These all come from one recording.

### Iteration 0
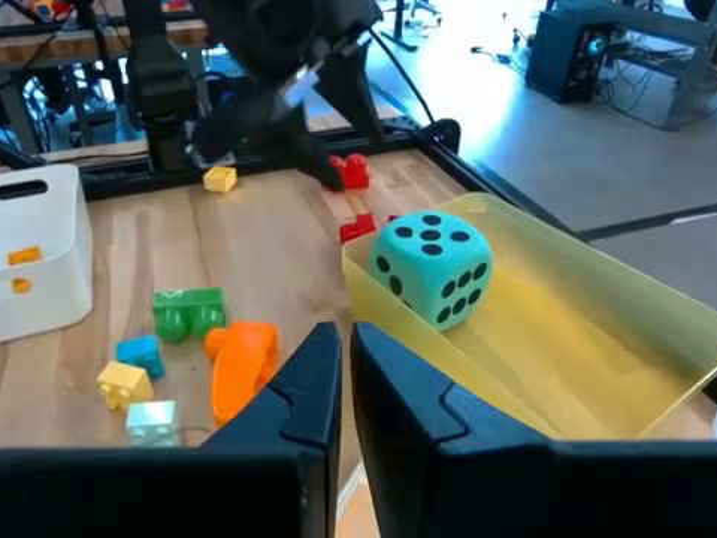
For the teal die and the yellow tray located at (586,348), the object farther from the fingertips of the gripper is the yellow tray.

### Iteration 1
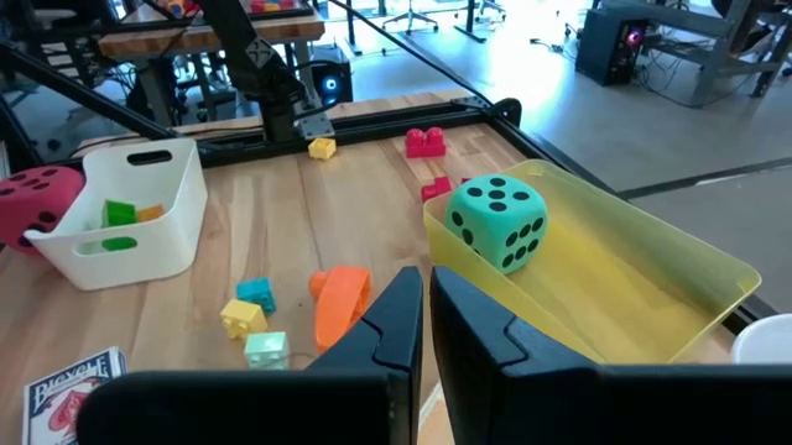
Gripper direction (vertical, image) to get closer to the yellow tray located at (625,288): down.
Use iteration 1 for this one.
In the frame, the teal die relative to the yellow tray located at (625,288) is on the left.
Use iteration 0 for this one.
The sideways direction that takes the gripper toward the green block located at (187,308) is left.
